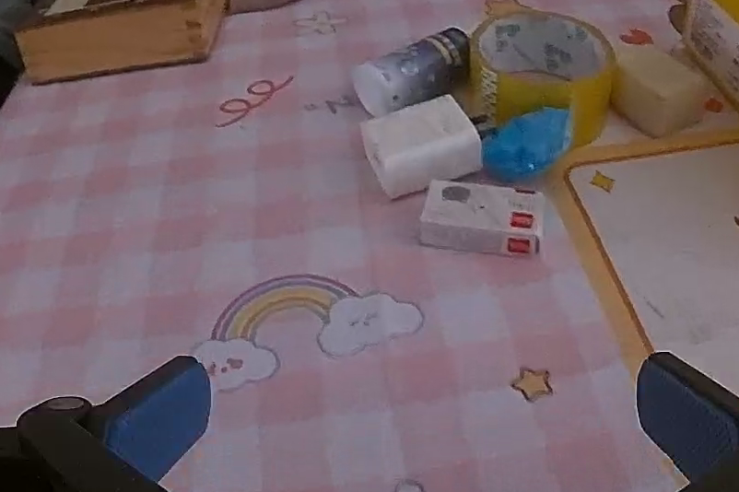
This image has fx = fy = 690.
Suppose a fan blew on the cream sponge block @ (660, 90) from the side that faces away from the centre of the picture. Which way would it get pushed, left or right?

left

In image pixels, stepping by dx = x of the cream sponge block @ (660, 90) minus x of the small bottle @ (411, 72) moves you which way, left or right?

right

